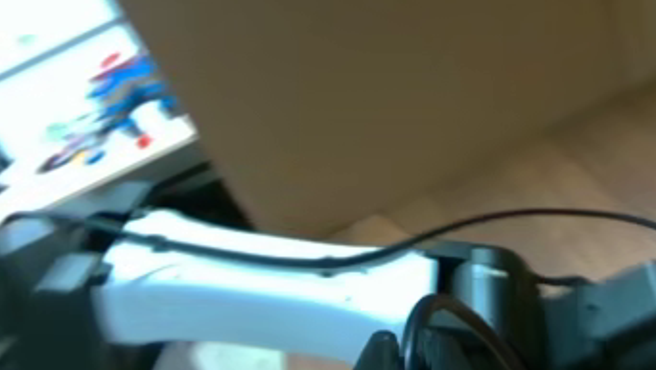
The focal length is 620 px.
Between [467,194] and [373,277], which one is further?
[467,194]

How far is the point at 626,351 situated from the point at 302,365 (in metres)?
0.621

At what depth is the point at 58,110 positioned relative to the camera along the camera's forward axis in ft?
8.057

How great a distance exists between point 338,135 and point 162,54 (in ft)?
0.961

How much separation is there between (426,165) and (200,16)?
1.415ft

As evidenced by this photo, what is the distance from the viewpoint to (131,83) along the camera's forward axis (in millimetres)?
2125

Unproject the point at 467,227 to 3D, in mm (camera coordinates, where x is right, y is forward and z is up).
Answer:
(209, 922, -63)

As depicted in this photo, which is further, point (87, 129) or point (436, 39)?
point (87, 129)

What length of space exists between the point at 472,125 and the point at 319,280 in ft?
2.414

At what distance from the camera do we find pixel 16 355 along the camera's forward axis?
37.2 cm

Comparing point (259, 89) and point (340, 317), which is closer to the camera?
point (340, 317)

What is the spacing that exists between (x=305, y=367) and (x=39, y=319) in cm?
57.2

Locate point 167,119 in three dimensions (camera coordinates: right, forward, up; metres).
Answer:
(-0.508, 2.087, 0.215)

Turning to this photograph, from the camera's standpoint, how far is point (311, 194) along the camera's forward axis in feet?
3.504

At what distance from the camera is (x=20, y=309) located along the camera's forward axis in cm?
35.5

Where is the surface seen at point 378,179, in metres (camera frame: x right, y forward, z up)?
(0.089, 1.058, 0.011)

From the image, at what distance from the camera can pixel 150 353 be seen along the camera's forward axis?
1.372 ft

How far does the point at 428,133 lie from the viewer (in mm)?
1021

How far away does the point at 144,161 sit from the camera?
205.5cm

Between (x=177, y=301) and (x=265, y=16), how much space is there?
65.2cm

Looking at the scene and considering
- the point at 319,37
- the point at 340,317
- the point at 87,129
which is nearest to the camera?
the point at 340,317

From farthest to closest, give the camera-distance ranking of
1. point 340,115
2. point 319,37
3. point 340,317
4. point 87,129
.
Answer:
point 87,129 > point 340,115 > point 319,37 > point 340,317

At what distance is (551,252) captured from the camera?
82.0 cm
